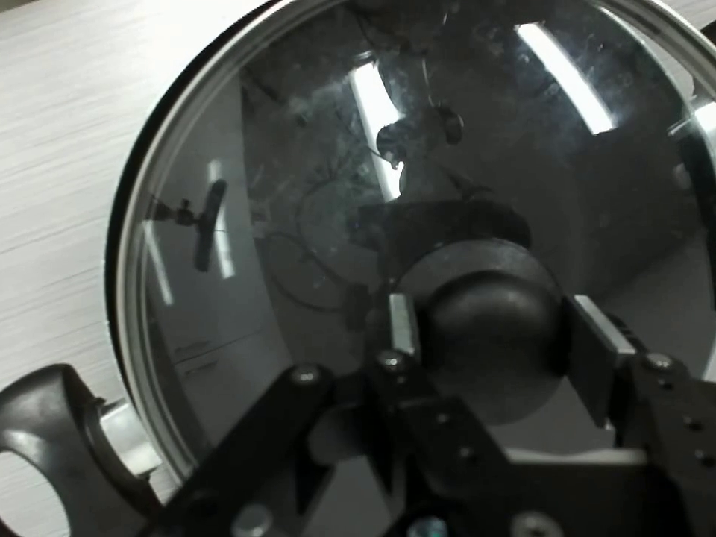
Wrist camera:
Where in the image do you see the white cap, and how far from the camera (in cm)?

I can't answer that: there isn't a white cap in the photo.

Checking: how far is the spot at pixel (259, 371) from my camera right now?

It's about 21.8 cm away.

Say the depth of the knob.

It's 15.6 cm away.

